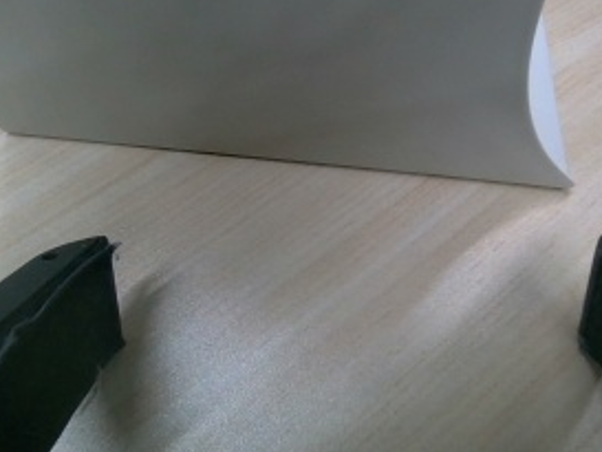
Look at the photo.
> Range to pixel (175, 325)? Reply in plain English.
That's 3.9 inches.
> What's the depth to pixel (512, 256)? Reply in plain English.
I'd estimate 4.2 inches.
> Can you tell how far pixel (199, 42) is from the camera? Reply in plain English.
I'd estimate 3.4 inches.
> which is deeper pixel (391, 404) or pixel (76, 199)
Reply in plain English.
Probably pixel (76, 199).
> How far apart, point to point, are pixel (199, 42) and pixel (512, 256)? Reply in plain English.
Around 3.1 inches, point to point.
> how far away is pixel (283, 87) from the camera in this shot
Reply in plain English.
Roughly 3.7 inches from the viewpoint.
